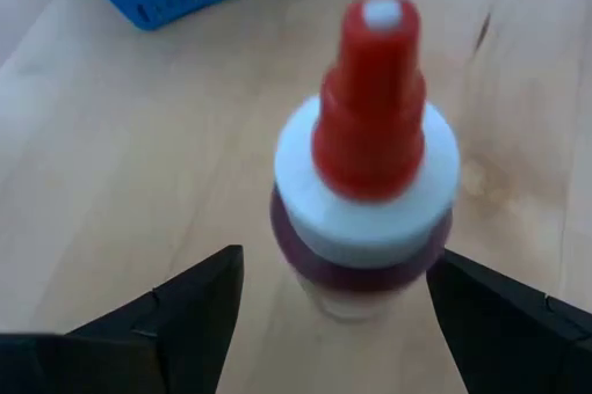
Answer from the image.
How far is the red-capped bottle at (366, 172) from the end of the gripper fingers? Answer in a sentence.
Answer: Distance is 62mm.
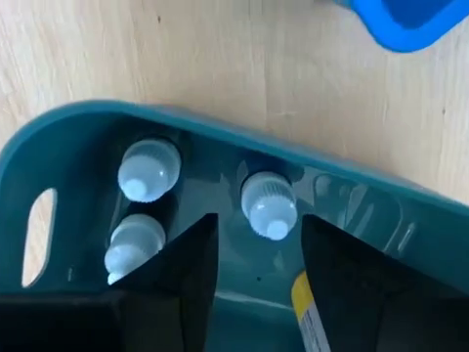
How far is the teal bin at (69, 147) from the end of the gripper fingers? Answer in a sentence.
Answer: Distance is 65mm.
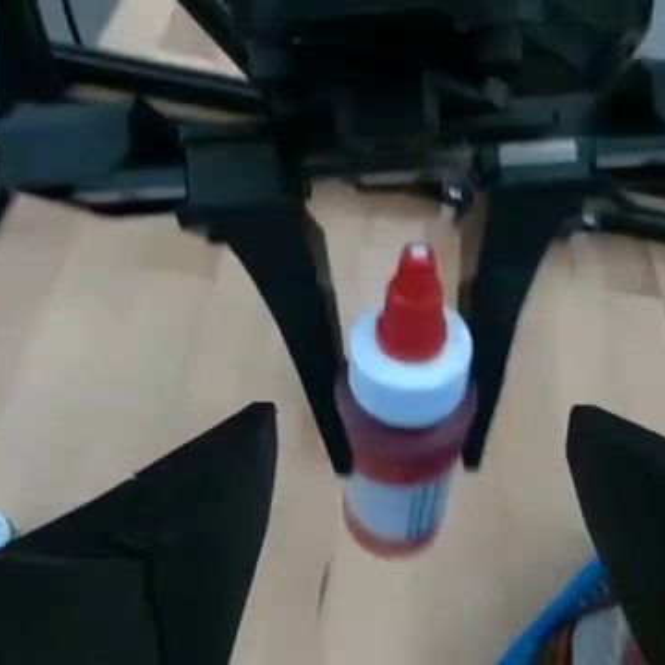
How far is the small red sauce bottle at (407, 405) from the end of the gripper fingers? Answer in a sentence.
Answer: Distance is 18mm.
